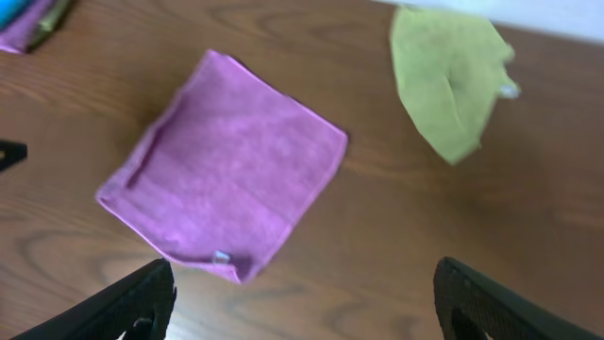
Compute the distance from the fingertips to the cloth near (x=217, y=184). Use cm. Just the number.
38.6
